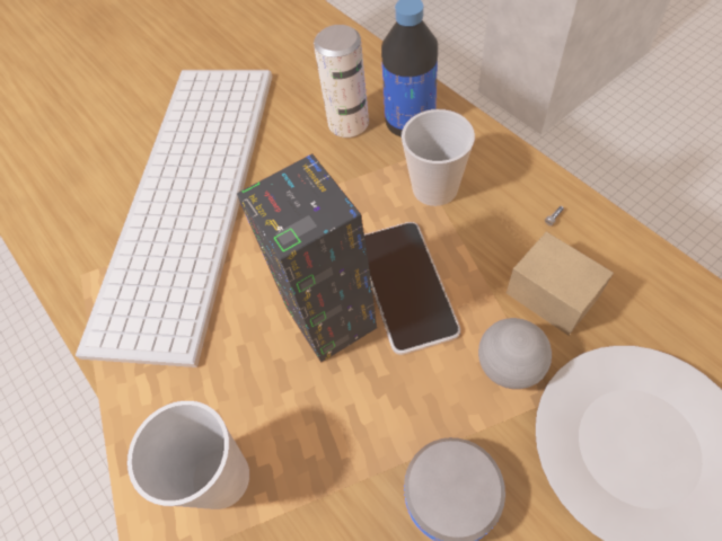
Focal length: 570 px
Between the surface at (278, 62) and the box at (557, 282), the lens is nearest to the box at (557, 282).
Comparing the plate at (634, 445) with the cup at (437, 144), the object at greater depth is the cup.
The surface at (396, 77) is at a depth of 648 millimetres.
